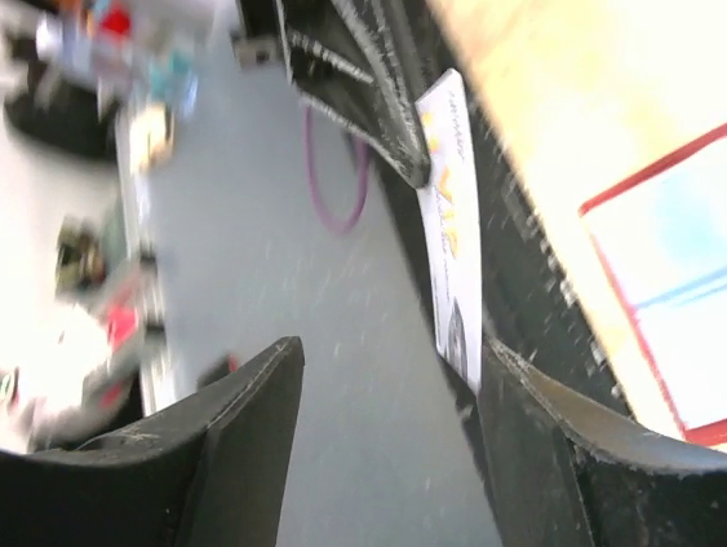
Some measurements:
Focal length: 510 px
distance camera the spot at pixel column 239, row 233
59.7 cm

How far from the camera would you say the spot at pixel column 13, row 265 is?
228.3 cm

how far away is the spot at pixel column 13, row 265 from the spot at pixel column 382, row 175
239.9 cm

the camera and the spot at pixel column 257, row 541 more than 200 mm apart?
no

